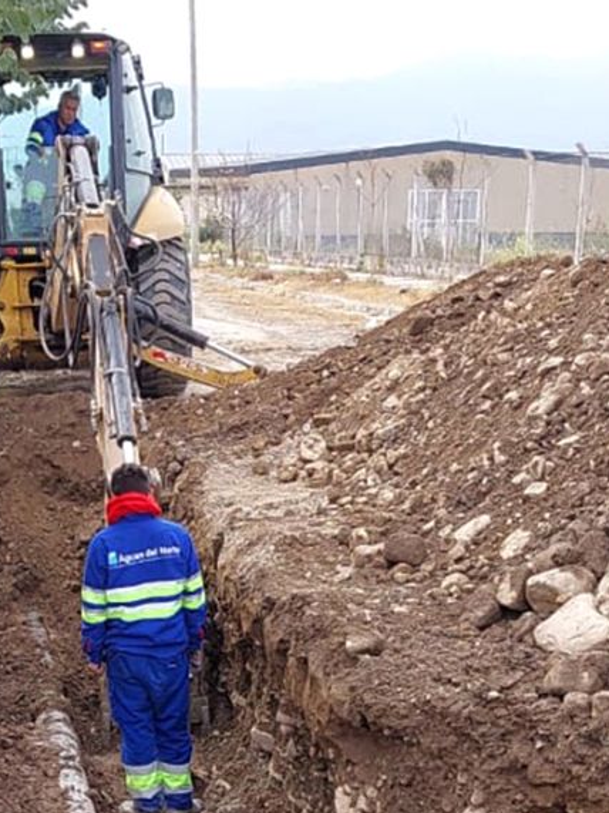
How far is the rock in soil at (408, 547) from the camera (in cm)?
528.5
